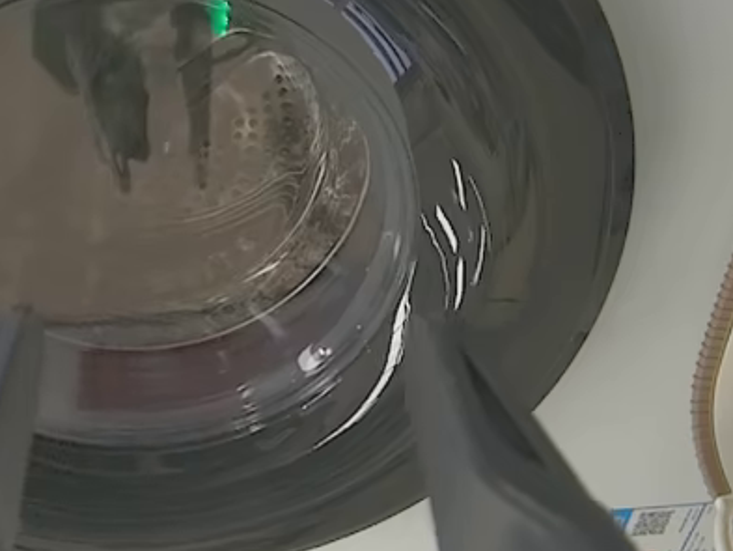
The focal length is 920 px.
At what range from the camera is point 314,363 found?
0.529 meters

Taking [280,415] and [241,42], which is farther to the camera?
[280,415]

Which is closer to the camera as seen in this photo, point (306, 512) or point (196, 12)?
point (196, 12)

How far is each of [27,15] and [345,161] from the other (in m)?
0.181

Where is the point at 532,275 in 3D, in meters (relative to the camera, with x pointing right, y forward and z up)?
(0.076, 0.466, 0.001)

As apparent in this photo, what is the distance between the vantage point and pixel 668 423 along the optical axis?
2.049ft

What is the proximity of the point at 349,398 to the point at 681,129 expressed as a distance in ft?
0.723

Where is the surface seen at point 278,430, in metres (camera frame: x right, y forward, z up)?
(-0.053, 0.538, -0.089)

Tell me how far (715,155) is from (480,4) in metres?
0.191

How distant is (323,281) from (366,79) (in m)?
0.145

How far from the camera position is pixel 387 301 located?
19.70 inches

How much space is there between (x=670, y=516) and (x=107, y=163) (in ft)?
1.518

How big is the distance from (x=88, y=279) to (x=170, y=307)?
0.166ft

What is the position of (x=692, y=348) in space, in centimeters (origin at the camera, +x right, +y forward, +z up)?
(18.3, 58.3, -4.0)

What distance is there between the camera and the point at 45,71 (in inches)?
15.83

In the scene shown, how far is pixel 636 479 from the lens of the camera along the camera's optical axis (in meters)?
0.653

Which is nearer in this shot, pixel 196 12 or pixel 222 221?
pixel 196 12

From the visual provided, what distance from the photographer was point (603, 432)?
61.5 centimetres

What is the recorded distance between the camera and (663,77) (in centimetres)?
46.4

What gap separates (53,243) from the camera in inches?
18.62

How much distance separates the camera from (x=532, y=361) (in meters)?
0.506
